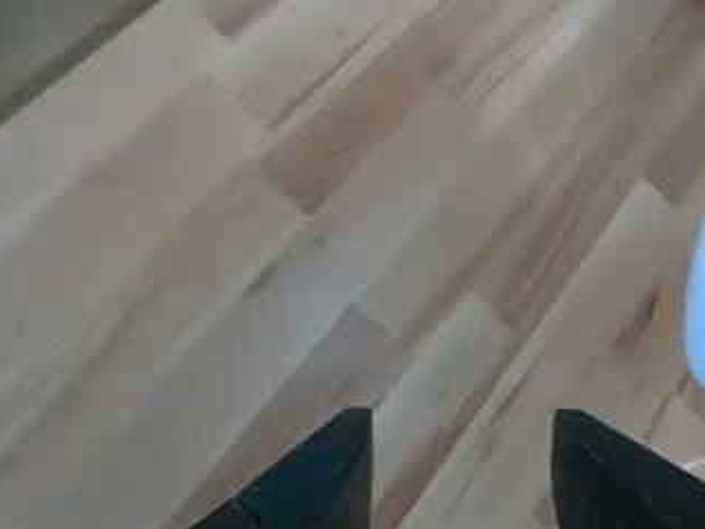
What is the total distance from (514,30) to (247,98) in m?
0.18

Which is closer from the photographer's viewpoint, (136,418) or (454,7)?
(136,418)

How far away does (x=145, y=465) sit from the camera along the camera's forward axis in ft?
1.05

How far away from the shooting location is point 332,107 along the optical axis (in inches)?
15.64

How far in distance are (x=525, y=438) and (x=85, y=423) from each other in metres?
0.22

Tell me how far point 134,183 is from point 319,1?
0.489 feet

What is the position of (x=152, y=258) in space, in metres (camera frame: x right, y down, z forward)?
(-0.093, -0.002, 0.346)

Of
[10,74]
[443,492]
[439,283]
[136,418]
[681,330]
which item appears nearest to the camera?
[10,74]

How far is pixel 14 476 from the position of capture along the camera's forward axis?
30.4 centimetres

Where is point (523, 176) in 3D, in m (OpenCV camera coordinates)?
(0.101, -0.051, 0.423)

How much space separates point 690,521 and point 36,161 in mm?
336

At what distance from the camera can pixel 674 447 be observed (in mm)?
401

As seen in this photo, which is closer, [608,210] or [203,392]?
[203,392]

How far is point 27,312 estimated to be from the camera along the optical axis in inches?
12.76

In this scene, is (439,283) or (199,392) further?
(439,283)

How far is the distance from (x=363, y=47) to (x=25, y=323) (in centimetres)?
22.8

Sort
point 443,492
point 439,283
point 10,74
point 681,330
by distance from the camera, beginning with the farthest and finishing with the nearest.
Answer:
point 681,330, point 439,283, point 443,492, point 10,74

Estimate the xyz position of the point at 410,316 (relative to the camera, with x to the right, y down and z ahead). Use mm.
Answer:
(31, 28, 376)

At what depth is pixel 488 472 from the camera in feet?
1.20

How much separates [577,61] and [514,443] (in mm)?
247

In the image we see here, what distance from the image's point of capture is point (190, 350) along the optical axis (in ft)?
1.11

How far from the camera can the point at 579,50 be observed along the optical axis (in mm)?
462

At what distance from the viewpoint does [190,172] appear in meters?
0.36
